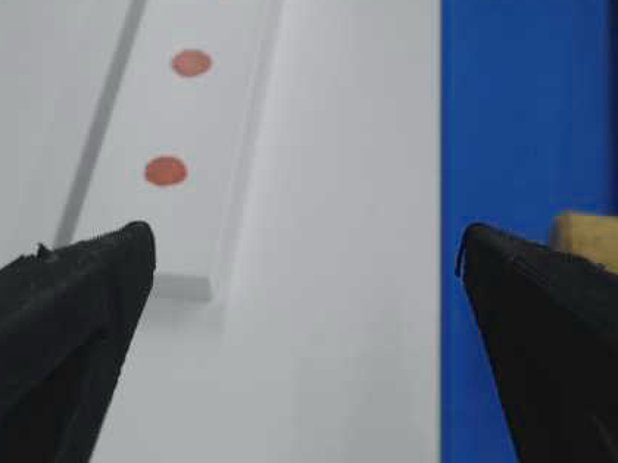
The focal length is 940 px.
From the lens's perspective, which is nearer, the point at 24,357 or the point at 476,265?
the point at 24,357

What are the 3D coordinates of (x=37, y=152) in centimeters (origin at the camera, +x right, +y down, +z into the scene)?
(-11.5, -3.4, 39.6)

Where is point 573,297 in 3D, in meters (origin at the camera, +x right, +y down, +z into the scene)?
(0.033, 0.008, 0.117)

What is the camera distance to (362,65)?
0.426m

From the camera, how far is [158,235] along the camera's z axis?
1.135 ft

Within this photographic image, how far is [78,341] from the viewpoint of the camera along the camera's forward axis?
0.429ft

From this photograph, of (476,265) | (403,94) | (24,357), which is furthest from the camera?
(403,94)

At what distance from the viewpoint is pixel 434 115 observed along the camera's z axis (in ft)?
1.338

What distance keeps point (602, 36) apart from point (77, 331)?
37.1 cm

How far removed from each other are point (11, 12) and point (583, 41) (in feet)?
0.897

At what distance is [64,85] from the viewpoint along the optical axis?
16.52 inches

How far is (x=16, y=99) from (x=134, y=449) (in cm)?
17.9

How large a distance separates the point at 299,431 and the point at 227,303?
0.190 feet

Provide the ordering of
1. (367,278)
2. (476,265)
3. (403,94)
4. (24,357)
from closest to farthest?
(24,357)
(476,265)
(367,278)
(403,94)

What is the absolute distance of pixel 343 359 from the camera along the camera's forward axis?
337 mm

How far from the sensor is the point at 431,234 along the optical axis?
1.214 feet

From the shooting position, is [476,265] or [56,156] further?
[56,156]

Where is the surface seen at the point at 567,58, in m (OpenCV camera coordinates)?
(0.119, -0.080, 0.433)

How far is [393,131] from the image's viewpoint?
40.2 centimetres

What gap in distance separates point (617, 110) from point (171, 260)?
21.0 centimetres

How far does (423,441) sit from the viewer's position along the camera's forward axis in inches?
12.54

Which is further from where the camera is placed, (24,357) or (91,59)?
(91,59)

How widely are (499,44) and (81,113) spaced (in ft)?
0.638
